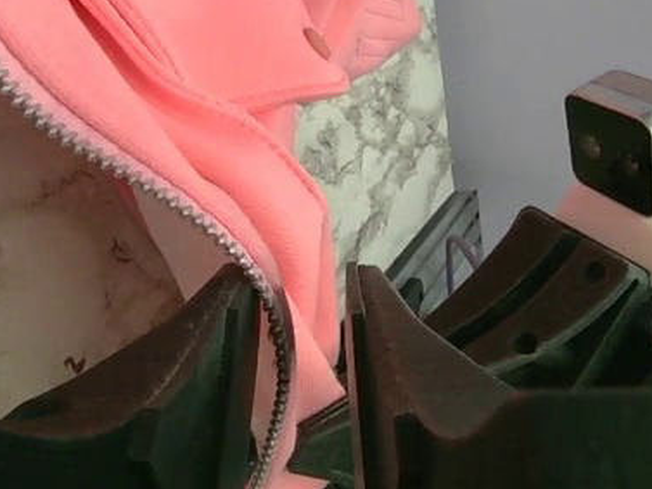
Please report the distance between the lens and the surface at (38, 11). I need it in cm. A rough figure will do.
12 centimetres
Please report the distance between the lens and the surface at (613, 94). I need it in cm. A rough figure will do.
23 centimetres
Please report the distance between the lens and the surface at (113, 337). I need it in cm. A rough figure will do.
27 centimetres
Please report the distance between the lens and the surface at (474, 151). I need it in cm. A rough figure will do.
73 centimetres
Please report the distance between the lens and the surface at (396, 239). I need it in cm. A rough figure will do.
56 centimetres
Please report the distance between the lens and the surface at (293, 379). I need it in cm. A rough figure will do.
16 centimetres
